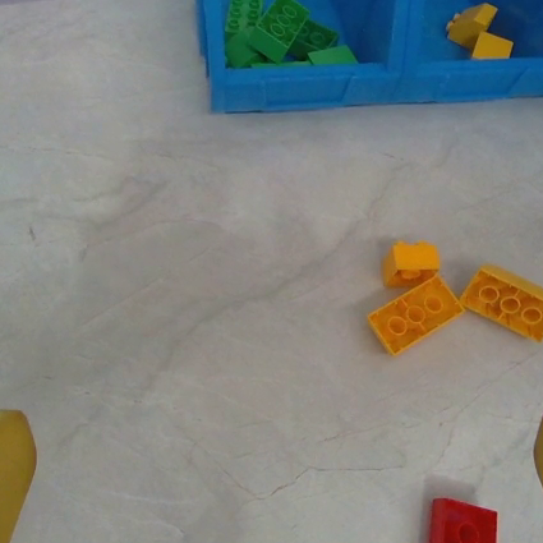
**With columns numbered from the right edge, is the column shift that would bring the red block at (463, 527) to the centre negative or positive? Format: JSON**
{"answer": "positive"}

**If you set aside whichever of the red block at (463, 527) and the green lego at (279, 27) is farther from the camera, is the green lego at (279, 27) what remains? Format: JSON**
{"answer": "no"}

**If the camera moved only as far as the green lego at (279, 27) is away, would it still fall short of the red block at (463, 527)? Format: JSON**
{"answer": "no"}

**If you read the image row by row starting at the top edge, which of the yellow-orange studded plastic brick at (497, 295) or the green lego at (279, 27) comes up first? Format: JSON**
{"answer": "the green lego"}

**Supposing the image were spun a quarter turn four times, would the yellow-orange studded plastic brick at (497, 295) lie to the left or right of the green lego at (279, 27)? Format: JSON**
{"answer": "right"}

**Viewing this photo the right way up, on which side of the yellow-orange studded plastic brick at (497, 295) does the green lego at (279, 27) appear: left or right? Format: JSON**
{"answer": "left"}

